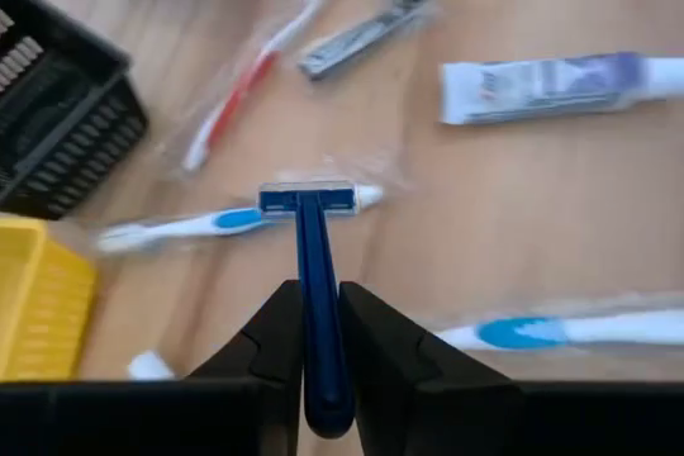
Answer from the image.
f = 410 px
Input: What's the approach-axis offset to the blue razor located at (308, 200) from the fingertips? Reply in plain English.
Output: 43 mm along the approach axis.
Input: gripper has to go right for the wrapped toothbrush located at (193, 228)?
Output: No.
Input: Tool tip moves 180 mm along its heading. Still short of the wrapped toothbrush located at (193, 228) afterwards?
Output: No.
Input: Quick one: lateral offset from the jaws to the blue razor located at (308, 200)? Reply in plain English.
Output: Best guess: 2 mm left.
